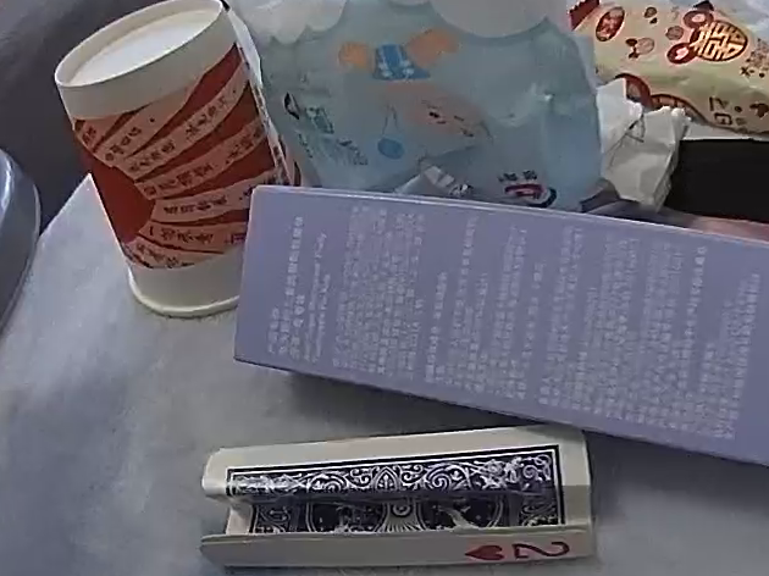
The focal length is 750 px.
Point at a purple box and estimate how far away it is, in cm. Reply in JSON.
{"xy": [741, 349], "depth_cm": 13.7}
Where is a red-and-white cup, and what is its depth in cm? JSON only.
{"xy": [159, 95], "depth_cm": 17.7}
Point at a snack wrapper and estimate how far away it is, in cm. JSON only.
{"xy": [701, 62], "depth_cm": 23.0}
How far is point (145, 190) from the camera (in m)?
0.20
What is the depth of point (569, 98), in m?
0.13
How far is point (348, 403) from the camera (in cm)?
19.4
